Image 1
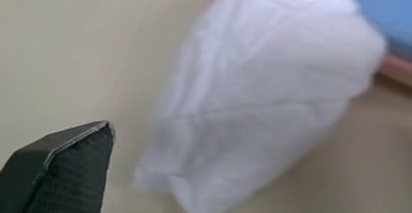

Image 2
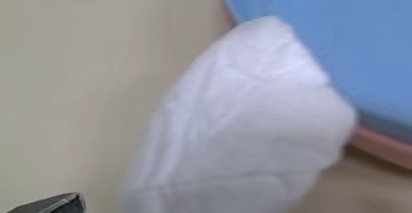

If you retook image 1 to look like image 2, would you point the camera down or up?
Up.

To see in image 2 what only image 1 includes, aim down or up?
Down.

